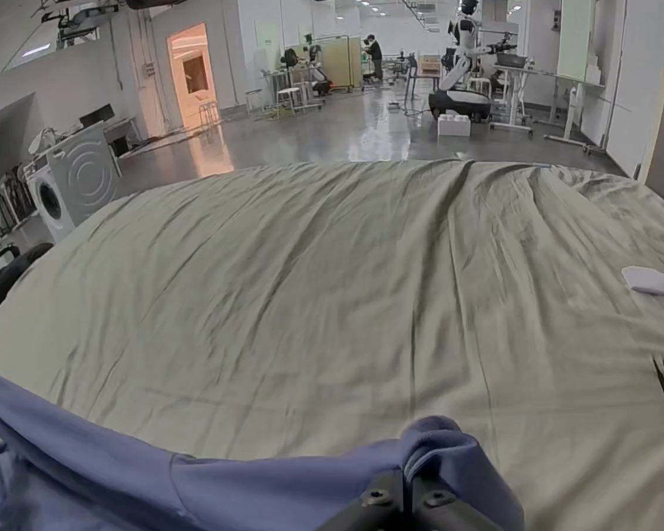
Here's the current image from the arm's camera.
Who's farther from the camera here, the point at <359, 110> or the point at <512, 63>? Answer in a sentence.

Seen from the camera, of the point at <359, 110> and the point at <512, 63> the further one is the point at <359, 110>.

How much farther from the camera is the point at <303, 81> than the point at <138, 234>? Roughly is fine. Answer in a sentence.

The depth gap between the point at <138, 234> and the farther point at <303, 81> is 4.8 m.

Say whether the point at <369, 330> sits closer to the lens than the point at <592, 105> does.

yes

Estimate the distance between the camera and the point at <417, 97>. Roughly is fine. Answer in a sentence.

Seen from the camera, the point at <417, 97> lies at a depth of 5.0 m.

